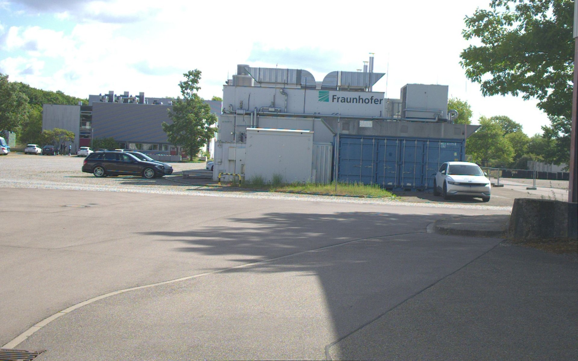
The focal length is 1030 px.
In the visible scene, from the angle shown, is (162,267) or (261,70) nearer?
(162,267)

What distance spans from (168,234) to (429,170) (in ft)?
102

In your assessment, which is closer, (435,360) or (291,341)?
(435,360)

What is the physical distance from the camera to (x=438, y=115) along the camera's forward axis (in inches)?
2135

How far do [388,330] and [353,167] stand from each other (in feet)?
129

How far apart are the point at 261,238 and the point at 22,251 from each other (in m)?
5.19

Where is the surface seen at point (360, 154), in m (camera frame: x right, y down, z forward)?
(3.45, -1.05, 48.42)

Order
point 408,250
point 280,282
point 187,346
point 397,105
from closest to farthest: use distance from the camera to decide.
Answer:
1. point 187,346
2. point 280,282
3. point 408,250
4. point 397,105

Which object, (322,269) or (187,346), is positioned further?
(322,269)

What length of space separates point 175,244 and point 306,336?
859 centimetres

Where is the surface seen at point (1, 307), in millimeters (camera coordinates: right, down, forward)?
(-2781, 1272, 10065)

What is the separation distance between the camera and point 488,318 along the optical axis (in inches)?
390

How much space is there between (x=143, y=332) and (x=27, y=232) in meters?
9.13

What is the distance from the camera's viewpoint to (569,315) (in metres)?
10.4

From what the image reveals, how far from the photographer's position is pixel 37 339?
8755 millimetres

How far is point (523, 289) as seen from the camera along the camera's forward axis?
12.3 m

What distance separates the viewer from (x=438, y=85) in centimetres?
5422

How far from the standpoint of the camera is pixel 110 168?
2244 inches

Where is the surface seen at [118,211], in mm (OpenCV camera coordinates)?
(-3824, 785, 23412)

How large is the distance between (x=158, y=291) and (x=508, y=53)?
778 inches

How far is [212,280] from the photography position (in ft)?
42.3

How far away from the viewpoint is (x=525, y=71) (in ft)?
107

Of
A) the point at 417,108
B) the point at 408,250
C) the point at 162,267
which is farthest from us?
the point at 417,108
